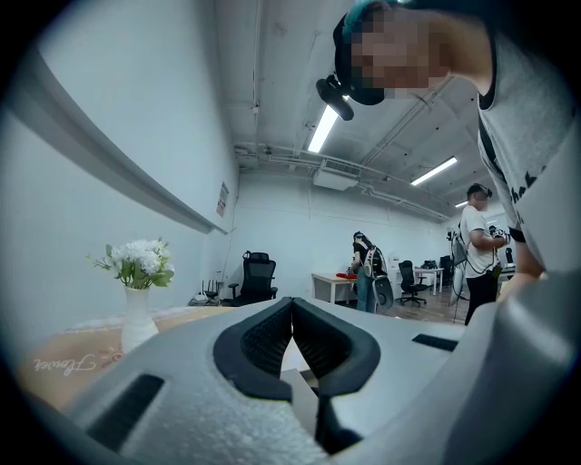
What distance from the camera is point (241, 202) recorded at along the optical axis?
3.050 metres

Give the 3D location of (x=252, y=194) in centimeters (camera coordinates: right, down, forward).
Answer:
(-91.0, -84.2, 313.2)

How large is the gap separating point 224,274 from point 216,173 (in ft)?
6.567

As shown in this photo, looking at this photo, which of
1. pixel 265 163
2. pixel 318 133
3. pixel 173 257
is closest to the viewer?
pixel 173 257

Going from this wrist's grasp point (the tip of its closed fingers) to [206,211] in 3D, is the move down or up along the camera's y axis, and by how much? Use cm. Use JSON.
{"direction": "up", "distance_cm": 31.0}

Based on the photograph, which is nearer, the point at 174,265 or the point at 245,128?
the point at 174,265

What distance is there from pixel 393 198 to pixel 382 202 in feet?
1.867

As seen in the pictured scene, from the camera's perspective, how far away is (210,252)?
208.2cm

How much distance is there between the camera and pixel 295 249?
121.61 inches

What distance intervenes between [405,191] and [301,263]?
14.061ft

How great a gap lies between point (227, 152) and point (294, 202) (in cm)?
183.8

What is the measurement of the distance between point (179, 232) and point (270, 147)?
220.8cm

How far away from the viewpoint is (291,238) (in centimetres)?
311.8

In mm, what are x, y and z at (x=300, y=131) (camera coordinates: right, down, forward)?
(160, -1771, 2129)

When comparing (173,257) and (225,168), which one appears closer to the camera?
(173,257)

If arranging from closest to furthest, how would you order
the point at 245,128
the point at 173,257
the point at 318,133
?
the point at 173,257, the point at 318,133, the point at 245,128

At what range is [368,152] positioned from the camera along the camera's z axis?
271.3 cm

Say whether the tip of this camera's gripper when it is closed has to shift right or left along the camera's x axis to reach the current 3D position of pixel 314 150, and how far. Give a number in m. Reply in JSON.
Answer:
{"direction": "right", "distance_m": 0.393}

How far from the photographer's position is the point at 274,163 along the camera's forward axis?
123.17 inches

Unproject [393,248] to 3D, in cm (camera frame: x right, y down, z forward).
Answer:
(312.7, 56.0, 358.6)

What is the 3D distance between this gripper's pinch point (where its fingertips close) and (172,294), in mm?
1772

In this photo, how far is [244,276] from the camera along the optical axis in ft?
6.651

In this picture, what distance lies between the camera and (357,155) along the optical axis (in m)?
2.908

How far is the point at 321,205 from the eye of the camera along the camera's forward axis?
3.398 metres

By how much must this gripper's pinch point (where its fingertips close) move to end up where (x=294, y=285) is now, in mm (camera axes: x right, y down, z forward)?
(71, 1199, 2833)

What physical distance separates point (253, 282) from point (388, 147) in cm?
415.1

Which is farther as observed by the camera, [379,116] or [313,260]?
[313,260]
